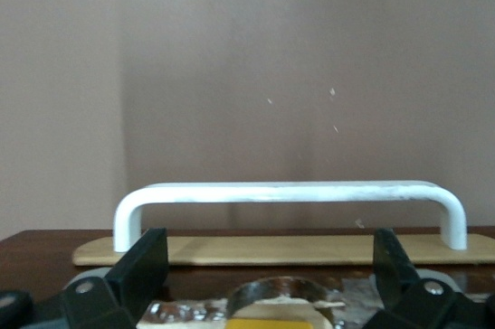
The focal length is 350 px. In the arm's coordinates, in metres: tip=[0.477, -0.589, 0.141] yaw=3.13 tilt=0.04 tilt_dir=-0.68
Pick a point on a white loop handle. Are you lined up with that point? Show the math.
White loop handle: at (276, 191)
Spot straight below the gripper: (272, 236)
Error right in the picture ≈ 0.003 m
Error up in the picture ≈ 0.024 m
Picture right, in the arm's axes = (cos(yaw), sin(yaw)) = (cos(3.13), sin(3.13)) = (-1.000, 0.012)
Picture up, in the arm's axes = (-sin(yaw), cos(yaw)) = (-0.012, -1.000)
Move = error right × picture right + error up × picture up = 0.003 × (-1.000, 0.012) + 0.024 × (-0.012, -1.000) = (-0.003, -0.024) m
New position = tip + move = (0.477, -0.589) + (-0.003, -0.024) = (0.474, -0.613) m
Distance to move = √((-0.003)² + (-0.024)²) = 0.024 m
Lined up (within 0.02 m)? 0.024 ≥ 0.02, so no
